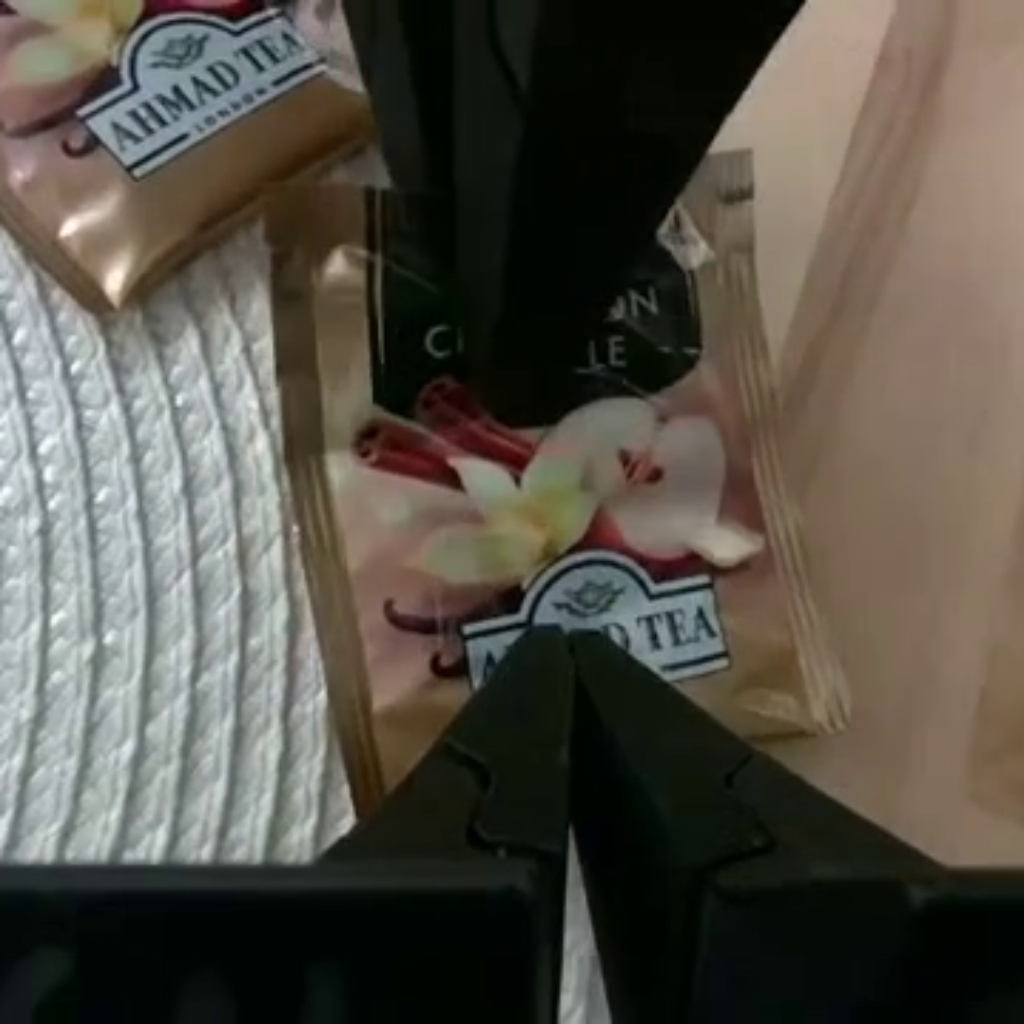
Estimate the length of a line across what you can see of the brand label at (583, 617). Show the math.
True size ≈ 2.5 cm
Opposite edges: (493, 619), (717, 615)
Apparent size = √((717 - 493)² + (619 - 615)²) = 224 px
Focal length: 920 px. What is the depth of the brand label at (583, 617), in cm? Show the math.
Distance = focal length · true size / apparent size = 920 · 2.5 / 224 = 10.3 cm
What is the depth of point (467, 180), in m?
0.098
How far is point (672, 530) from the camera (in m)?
0.104
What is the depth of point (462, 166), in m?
0.098
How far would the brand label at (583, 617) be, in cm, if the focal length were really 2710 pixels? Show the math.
Distance = focal length · true size / apparent size = 2710 · 2.5 / 224 = 30.2 cm
